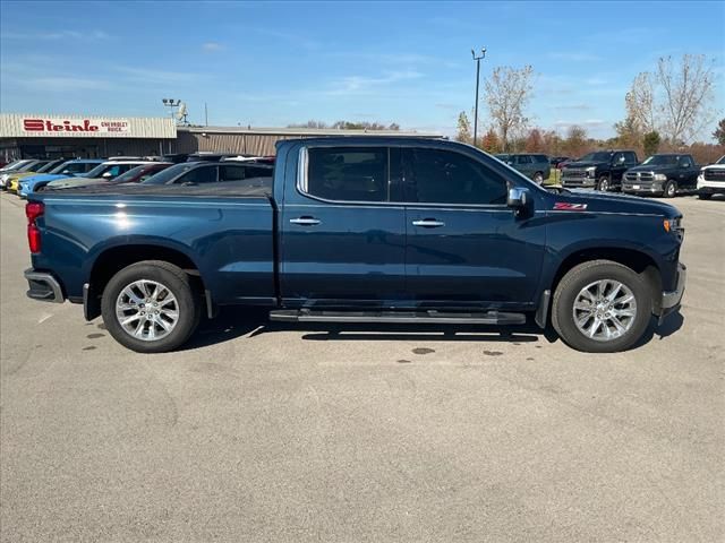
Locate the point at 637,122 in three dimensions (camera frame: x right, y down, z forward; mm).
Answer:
(23661, -12831, 49906)

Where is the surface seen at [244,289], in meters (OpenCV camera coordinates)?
(-1.07, 0.16, 5.26)

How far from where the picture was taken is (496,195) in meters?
5.14

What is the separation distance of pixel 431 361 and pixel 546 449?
1615mm

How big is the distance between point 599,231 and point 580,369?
1.22m

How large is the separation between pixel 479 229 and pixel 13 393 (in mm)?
3972

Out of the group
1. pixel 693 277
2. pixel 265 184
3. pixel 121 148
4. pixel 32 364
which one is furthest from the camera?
pixel 121 148

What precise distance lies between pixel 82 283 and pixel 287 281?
73.3 inches

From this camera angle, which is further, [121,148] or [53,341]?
[121,148]

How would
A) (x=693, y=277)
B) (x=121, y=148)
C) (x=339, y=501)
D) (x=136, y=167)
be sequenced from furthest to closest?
1. (x=121, y=148)
2. (x=136, y=167)
3. (x=693, y=277)
4. (x=339, y=501)

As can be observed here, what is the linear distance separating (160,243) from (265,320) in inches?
66.0

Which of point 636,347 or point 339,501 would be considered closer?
point 339,501

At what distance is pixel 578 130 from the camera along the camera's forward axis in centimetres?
6556

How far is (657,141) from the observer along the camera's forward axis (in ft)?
145

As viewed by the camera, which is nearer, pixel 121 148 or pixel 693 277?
pixel 693 277

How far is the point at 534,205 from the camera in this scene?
200 inches

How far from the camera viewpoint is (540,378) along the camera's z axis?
4.66 m

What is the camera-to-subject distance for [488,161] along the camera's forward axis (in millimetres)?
5191

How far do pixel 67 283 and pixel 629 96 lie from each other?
54.3m

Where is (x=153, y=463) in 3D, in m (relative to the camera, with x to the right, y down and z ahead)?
(-1.23, 1.13, 3.42)

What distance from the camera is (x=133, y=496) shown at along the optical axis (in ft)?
10.1

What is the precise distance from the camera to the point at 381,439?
12.1 ft

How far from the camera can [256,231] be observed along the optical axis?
509 centimetres
